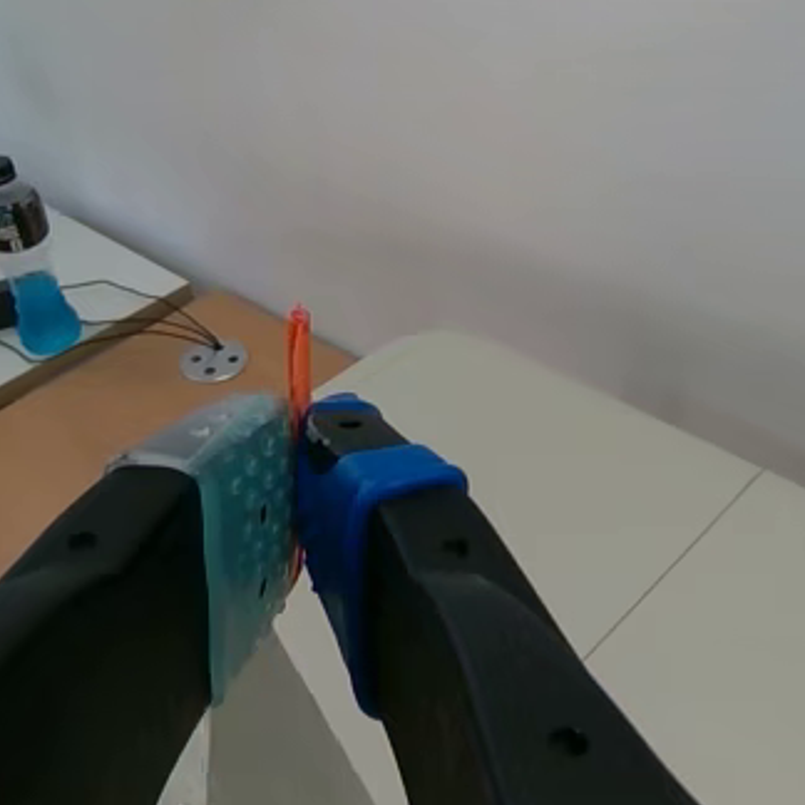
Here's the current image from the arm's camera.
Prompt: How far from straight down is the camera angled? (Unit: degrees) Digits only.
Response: 51

